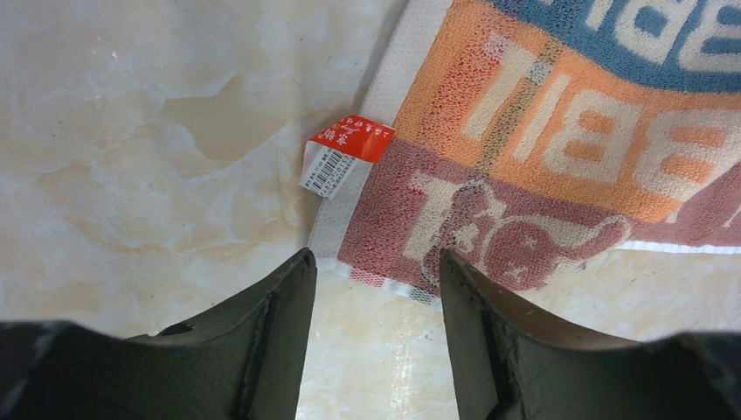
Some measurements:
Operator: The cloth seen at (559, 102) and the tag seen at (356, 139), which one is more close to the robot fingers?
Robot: tag
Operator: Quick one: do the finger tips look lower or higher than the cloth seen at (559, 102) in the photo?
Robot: lower
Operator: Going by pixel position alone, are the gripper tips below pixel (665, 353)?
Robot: no
